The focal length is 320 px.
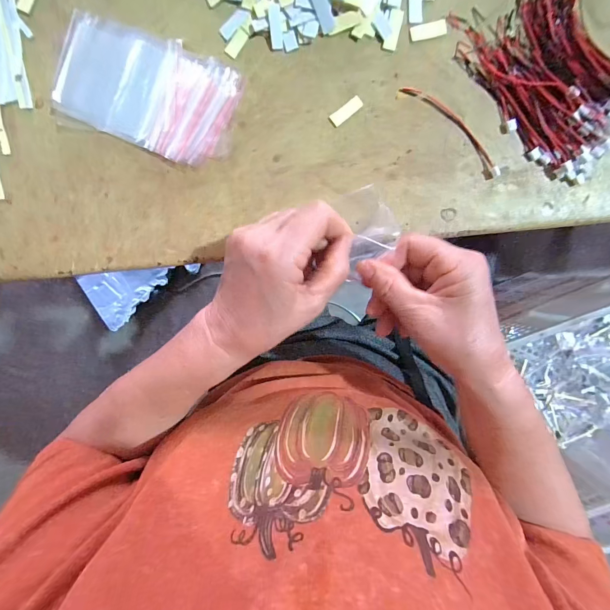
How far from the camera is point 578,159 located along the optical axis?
25.0cm

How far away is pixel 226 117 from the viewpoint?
26.4cm

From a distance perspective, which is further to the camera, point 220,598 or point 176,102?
point 176,102

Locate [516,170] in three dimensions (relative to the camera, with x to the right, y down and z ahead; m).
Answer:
(0.176, -0.112, 0.265)

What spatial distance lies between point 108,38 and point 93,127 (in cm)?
6.8

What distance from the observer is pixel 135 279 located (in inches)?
39.78

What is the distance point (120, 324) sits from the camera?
97.0 cm

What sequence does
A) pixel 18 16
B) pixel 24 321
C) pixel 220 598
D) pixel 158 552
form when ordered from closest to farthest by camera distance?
pixel 220 598 < pixel 158 552 < pixel 18 16 < pixel 24 321

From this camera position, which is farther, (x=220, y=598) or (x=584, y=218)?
(x=584, y=218)

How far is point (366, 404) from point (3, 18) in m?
0.442

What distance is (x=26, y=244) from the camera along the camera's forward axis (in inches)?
10.93

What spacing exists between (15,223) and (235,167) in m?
0.198

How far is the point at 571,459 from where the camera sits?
635mm

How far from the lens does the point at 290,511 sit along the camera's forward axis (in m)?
0.203

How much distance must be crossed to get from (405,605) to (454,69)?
365mm

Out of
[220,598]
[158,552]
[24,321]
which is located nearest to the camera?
[220,598]

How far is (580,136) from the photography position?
249 millimetres

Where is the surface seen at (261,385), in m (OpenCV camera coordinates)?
(-0.043, 0.081, 0.317)

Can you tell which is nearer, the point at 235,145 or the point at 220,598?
the point at 220,598

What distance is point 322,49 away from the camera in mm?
256

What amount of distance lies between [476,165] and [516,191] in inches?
1.62

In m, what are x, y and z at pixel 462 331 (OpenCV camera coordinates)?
(0.100, 0.017, 0.201)

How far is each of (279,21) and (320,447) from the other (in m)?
0.335
